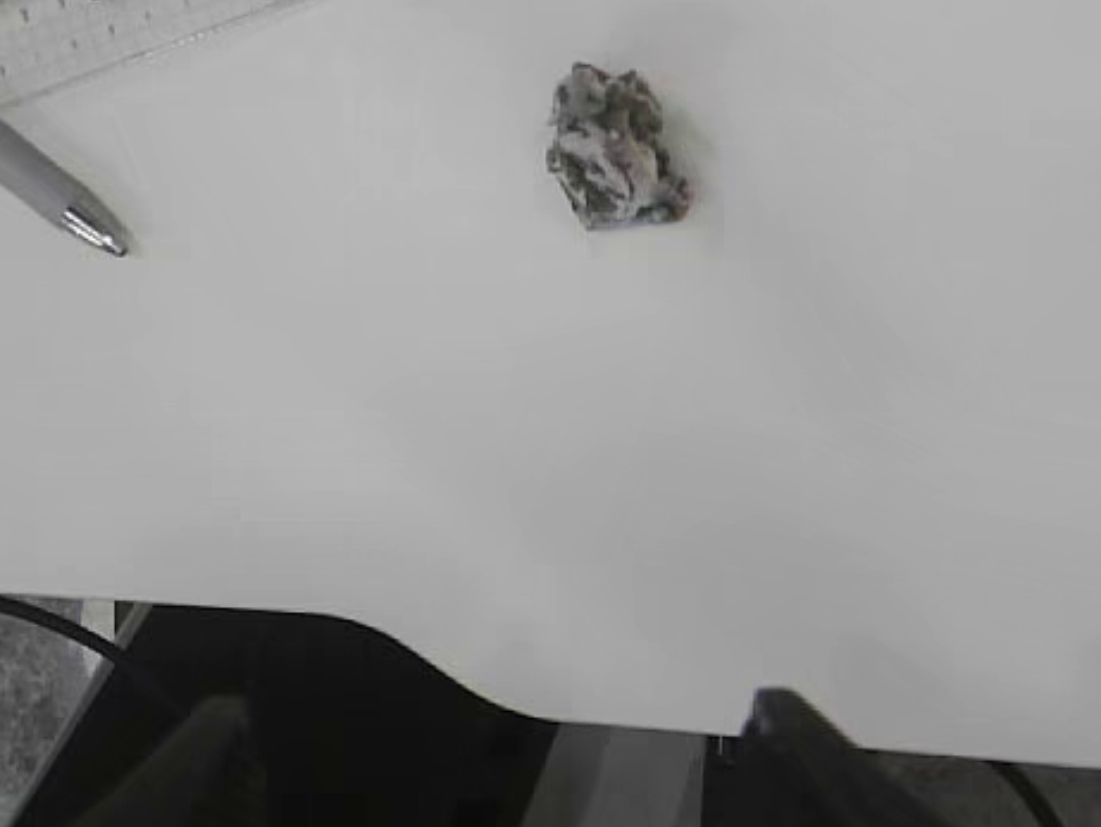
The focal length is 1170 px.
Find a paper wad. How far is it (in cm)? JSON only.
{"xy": [618, 146], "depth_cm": 24.3}
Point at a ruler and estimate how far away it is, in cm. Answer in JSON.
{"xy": [20, 41], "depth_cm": 29.1}
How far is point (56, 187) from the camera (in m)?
0.294
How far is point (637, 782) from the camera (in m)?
0.862
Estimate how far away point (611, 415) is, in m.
0.283
